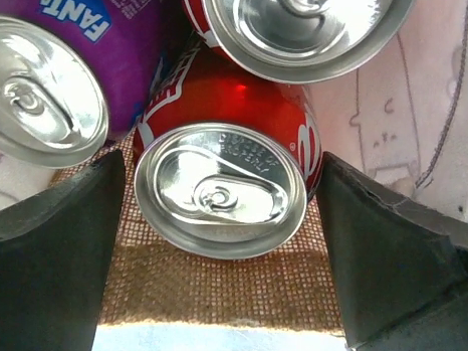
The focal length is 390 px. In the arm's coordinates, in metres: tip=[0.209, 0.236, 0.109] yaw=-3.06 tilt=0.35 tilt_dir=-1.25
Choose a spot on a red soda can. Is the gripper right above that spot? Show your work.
Red soda can: pixel (227, 149)
Where the gripper would land: (218, 165)
Offset right in the picture ≈ 0.005 m
Offset up in the picture ≈ 0.027 m
Picture right, in the arm's axes = (cos(yaw), sin(yaw)) = (cos(-3.06), sin(-3.06)) = (-0.997, -0.082)
Picture up, in the arm's axes = (-sin(yaw), cos(yaw)) = (0.082, -0.997)
Move = offset right · picture right + offset up · picture up = 0.005 · (-0.997, -0.082) + 0.027 · (0.082, -0.997) = (-0.003, -0.027) m
Target = tip + move = (0.209, 0.236) + (-0.003, -0.027) = (0.206, 0.209) m
Length of the move = √((-0.003)² + (-0.027)²) = 0.027 m
Lined up (within 0.02 m)? 0.027 ≥ 0.02, so no
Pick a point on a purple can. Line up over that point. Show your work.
Purple can: pixel (57, 56)
Where the gripper would land: (218, 165)
Offset right in the picture ≈ -0.042 m
Offset up in the picture ≈ 0.052 m
Picture right, in the arm's axes = (cos(yaw), sin(yaw)) = (cos(-3.06), sin(-3.06)) = (-0.997, -0.082)
Picture up, in the arm's axes = (-sin(yaw), cos(yaw)) = (0.082, -0.997)
Move = offset right · picture right + offset up · picture up = -0.042 · (-0.997, -0.082) + 0.052 · (0.082, -0.997) = (0.046, -0.048) m
Target = tip + move = (0.209, 0.236) + (0.046, -0.048) = (0.255, 0.188) m
Length of the move = √(0.046² + (-0.048)²) = 0.066 m
Lined up before moving (within 0.02 m)? 0.066 ≥ 0.02, so no
